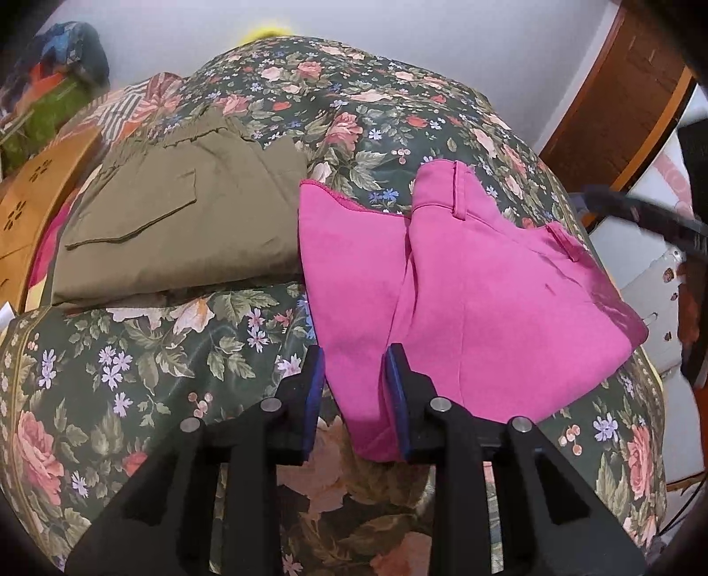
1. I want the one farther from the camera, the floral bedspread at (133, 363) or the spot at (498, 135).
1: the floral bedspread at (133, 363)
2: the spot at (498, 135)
2: the spot at (498, 135)
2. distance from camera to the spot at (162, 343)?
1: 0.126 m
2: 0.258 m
1: 0.126 m
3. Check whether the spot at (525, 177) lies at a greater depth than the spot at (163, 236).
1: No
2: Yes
2: Yes
